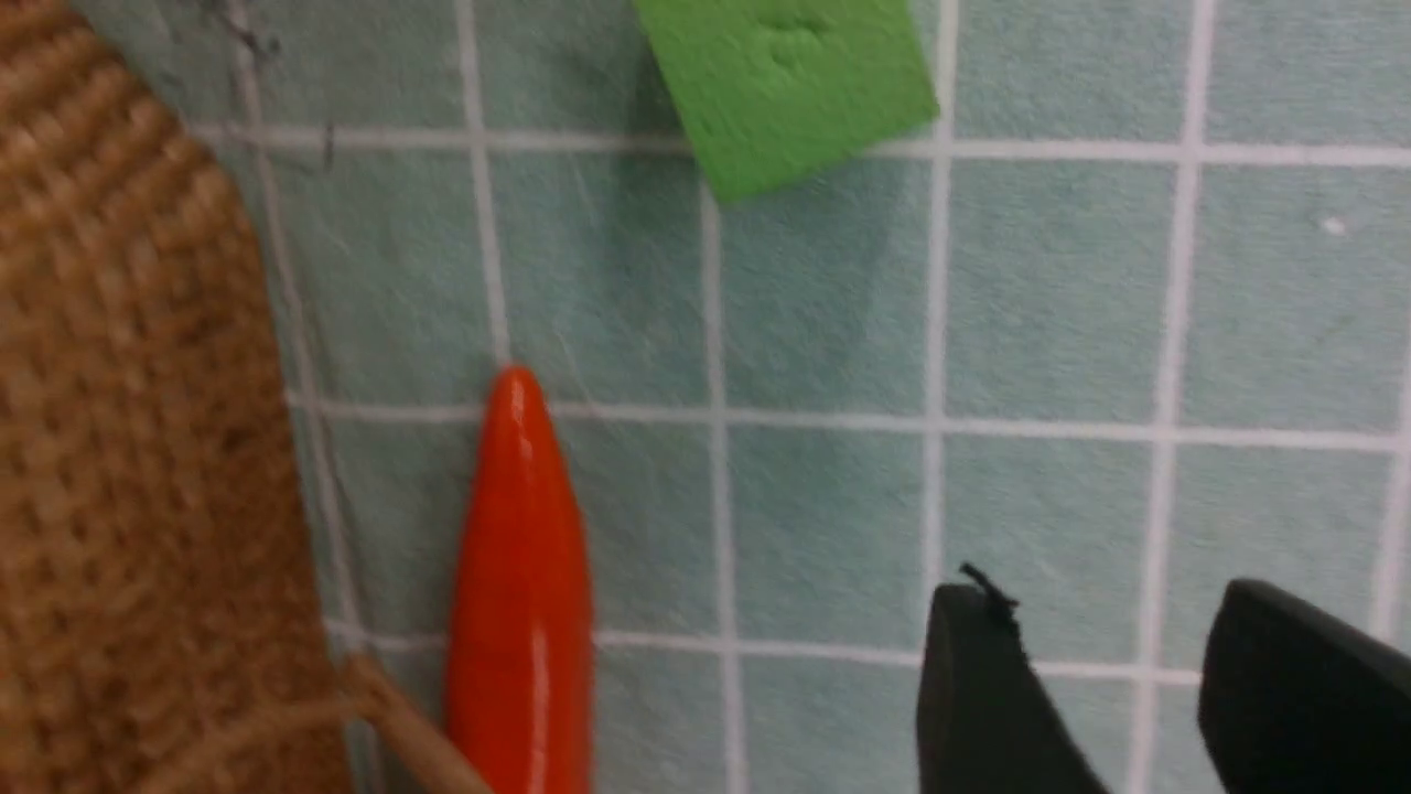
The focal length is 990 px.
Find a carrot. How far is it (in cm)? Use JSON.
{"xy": [519, 573], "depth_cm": 18.4}
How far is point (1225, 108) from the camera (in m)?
0.16
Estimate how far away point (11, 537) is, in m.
0.13
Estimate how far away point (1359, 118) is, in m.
0.16
